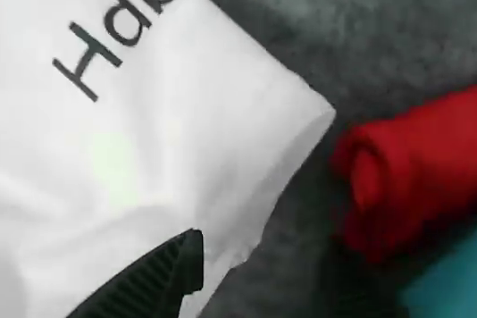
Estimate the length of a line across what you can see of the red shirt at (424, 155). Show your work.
Actual size: about 4.4 cm
Edges: (409, 110), (449, 224)
Apparent size = sqrt((449 - 409)^2 + (224 - 110)^2) = 121 px
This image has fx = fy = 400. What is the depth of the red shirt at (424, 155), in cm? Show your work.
Depth = focal length * actual size / apparent size = 400 * 4.4 / 121 = 14.5 cm
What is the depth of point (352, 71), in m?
0.164
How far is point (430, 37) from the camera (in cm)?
16.6
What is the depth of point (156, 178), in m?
0.151
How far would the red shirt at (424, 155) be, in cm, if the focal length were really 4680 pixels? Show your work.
Depth = focal length * actual size / apparent size = 4680 * 4.4 / 121 = 170.2 cm
